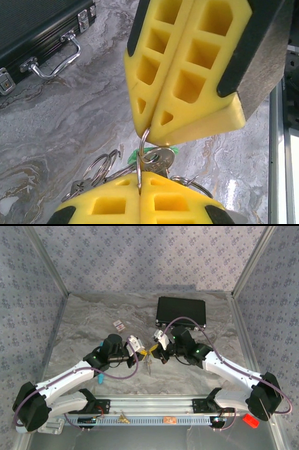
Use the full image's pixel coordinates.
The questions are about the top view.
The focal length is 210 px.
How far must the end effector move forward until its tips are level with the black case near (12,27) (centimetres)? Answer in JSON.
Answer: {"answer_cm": 29}
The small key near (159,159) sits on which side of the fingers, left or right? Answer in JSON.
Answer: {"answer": "right"}
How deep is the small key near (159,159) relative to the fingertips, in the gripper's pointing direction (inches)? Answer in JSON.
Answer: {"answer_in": 1}
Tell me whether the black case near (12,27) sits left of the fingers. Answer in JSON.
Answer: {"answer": true}
